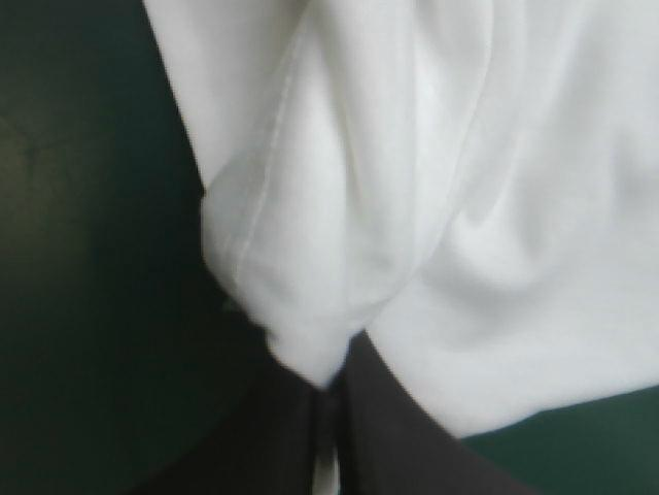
(1) Is the camera more than 300 millimetres away from the spot at pixel x=525, y=221? Reply YES or NO.
Solution: NO.
(2) need distance the spot at pixel x=111, y=216 to the spot at pixel x=150, y=449
Solution: 71 millimetres.
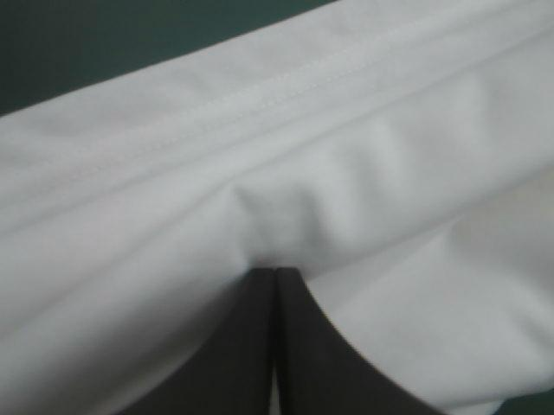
(3) Is the camera more than 100 millimetres away from the T-shirt at x=346, y=156? Reply YES or NO.
Solution: YES.
(4) need distance the T-shirt at x=346, y=156 to the spot at pixel x=514, y=204
Solution: 68 millimetres.
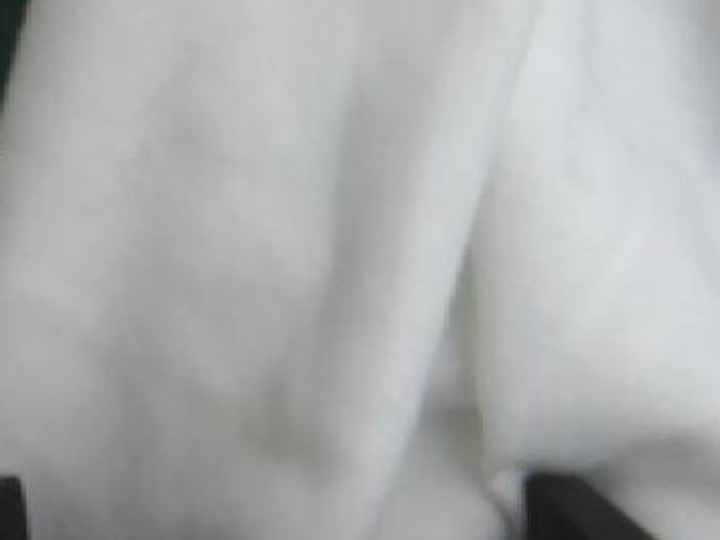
(5) Is the camera more than 70 millimetres away from the T-shirt at x=301, y=252? Reply YES or NO.
Solution: YES.
(6) need distance the spot at pixel x=299, y=467 to the T-shirt at x=301, y=252
Solution: 24 millimetres.
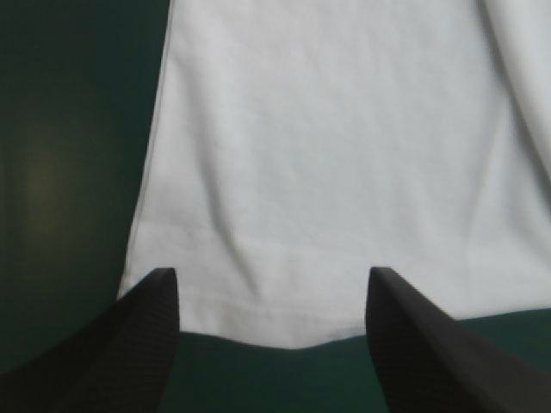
(7) Is the camera more than 90 millimetres away from the spot at pixel x=446, y=15? Reply YES or NO.
Solution: YES.
(8) need distance the T-shirt at x=344, y=155 to the spot at pixel x=415, y=114
Solution: 40 millimetres.
